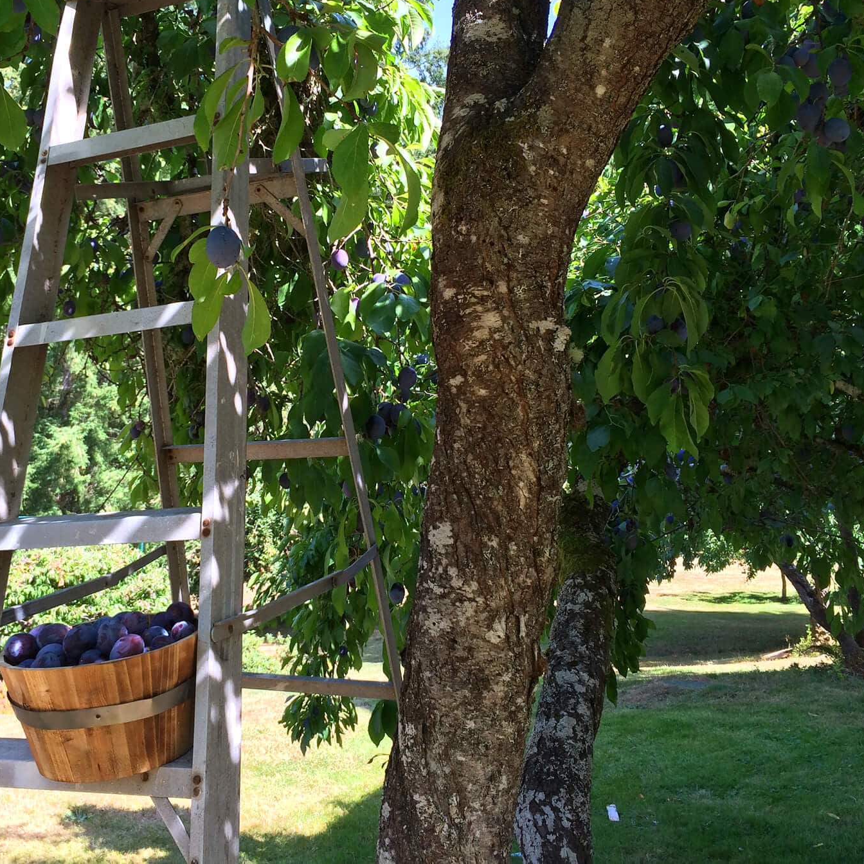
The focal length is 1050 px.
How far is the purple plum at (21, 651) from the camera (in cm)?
157.8
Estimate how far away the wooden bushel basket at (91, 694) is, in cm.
146.9
